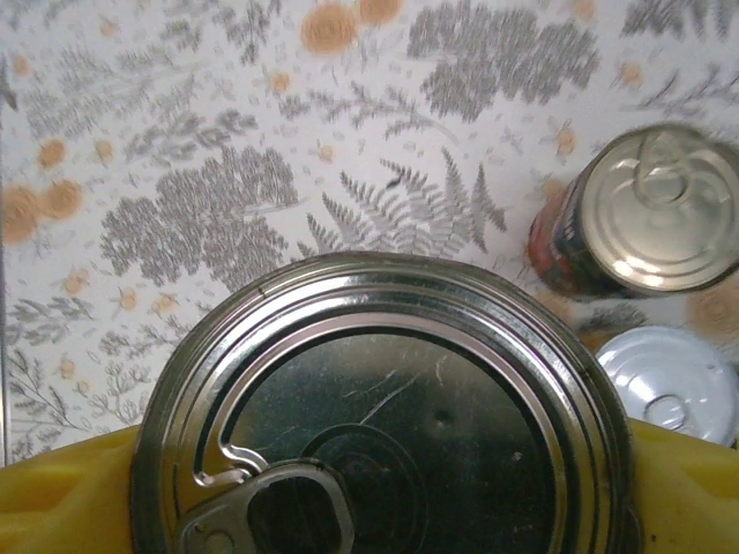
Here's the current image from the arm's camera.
Please tell me the depth of pixel (x=382, y=507) as seen from the camera.
2.8 inches
quick check: the dark can @ (x=647, y=214) or pixel (x=248, y=357) closer to cam?
pixel (x=248, y=357)
Now find how far the dark can @ (x=647, y=214) is from pixel (x=492, y=164).
5.1 inches
What's the distance from my viewpoint to pixel (x=696, y=218)?
7.4 inches
Could you estimate how far the large can @ (x=381, y=392) is from the camera?
2.8 inches
Identify whichever of pixel (x=405, y=281) and pixel (x=66, y=230) lies farther from the camera.
pixel (x=66, y=230)
Find the distance between the large can @ (x=381, y=392) and pixel (x=66, y=230).
14.4 inches
I'm wondering how far pixel (x=382, y=507) is from pixel (x=688, y=343).
8.7 inches
